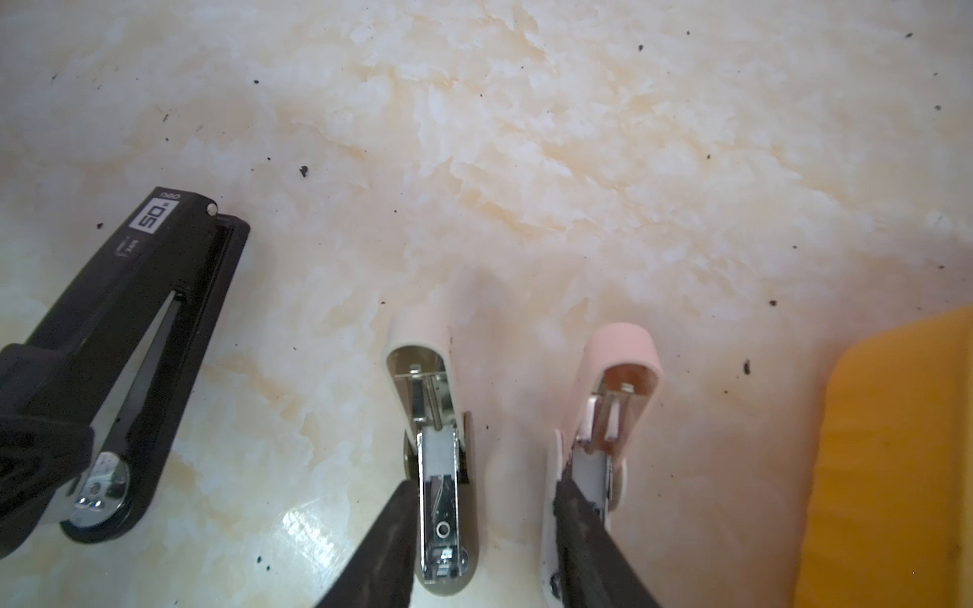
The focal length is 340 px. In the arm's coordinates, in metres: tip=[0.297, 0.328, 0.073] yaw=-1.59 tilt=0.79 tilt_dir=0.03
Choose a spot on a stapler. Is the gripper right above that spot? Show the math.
Stapler: at (99, 376)
Where the gripper would land: (487, 470)
Offset right in the image ≈ -0.152 m
Offset up in the image ≈ 0.036 m
Image right, in the arm's axes = (cos(yaw), sin(yaw)) = (cos(-1.59), sin(-1.59)) = (-0.019, -1.000)
Image up, in the arm's axes = (-sin(yaw), cos(yaw)) = (1.000, -0.019)
Move = offset right · image right + offset up · image up = -0.152 · (-0.019, -1.000) + 0.036 · (1.000, -0.019) = (0.039, 0.151) m
Target = tip + move = (0.297, 0.328) + (0.039, 0.151) = (0.336, 0.479) m
Length of the move = √(0.039² + 0.151²) = 0.156 m
Lined up (within 0.02 m)? 0.156 ≥ 0.02, so no
